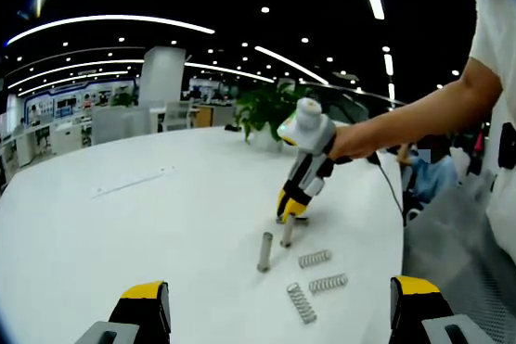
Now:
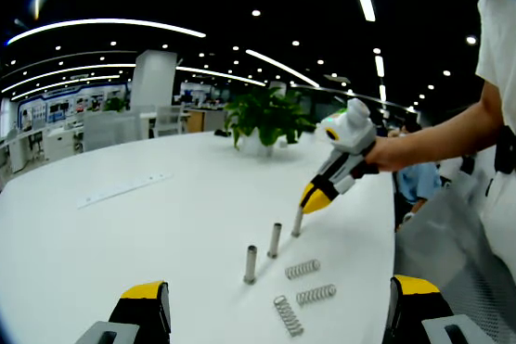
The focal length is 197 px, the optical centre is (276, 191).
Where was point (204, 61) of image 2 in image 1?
[213, 57]
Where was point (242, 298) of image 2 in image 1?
[255, 286]
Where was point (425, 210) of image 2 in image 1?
[430, 209]
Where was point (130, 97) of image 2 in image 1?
[138, 93]
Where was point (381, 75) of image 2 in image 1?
[390, 73]
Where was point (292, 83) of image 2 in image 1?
[301, 80]
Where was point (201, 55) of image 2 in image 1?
[210, 51]
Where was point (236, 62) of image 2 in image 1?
[245, 59]
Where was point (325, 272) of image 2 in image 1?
[336, 262]
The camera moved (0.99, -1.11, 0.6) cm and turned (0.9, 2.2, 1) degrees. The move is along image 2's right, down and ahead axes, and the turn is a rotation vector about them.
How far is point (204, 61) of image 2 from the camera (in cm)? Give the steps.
Match in image 1: (213, 57)
Lens distortion: too large to triangulate
Estimated depth ≈ 494.5 cm
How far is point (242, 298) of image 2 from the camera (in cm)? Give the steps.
Match in image 1: (255, 286)
Lens distortion: too large to triangulate
Estimated depth ≈ 21.5 cm
